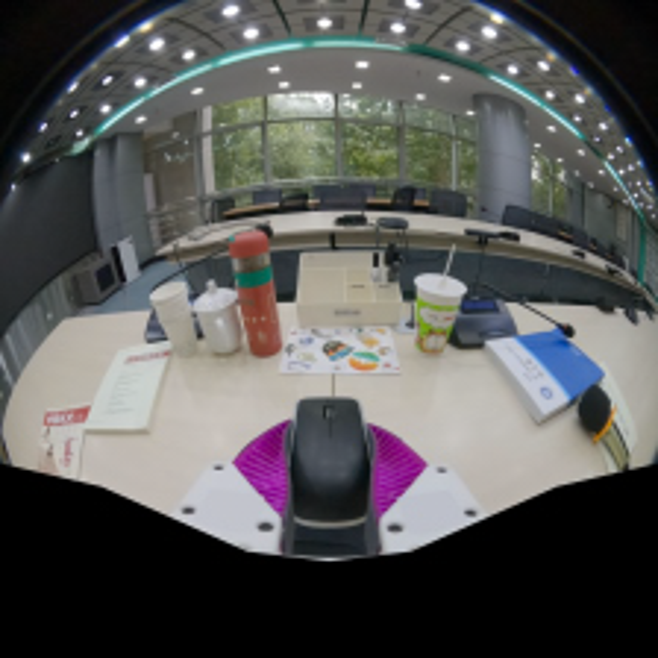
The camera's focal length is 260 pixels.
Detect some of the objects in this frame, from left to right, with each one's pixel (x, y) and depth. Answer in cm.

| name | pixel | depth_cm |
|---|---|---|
| white paper booklet | [124, 398] | 35.1 |
| white paper cup | [171, 301] | 40.6 |
| white paper cup | [180, 330] | 44.4 |
| white ceramic mug | [215, 309] | 41.4 |
| red thermos bottle | [248, 251] | 36.9 |
| beige desk organizer | [333, 289] | 55.4 |
| colorful printed card | [351, 351] | 47.9 |
| white paper cup | [439, 298] | 37.9 |

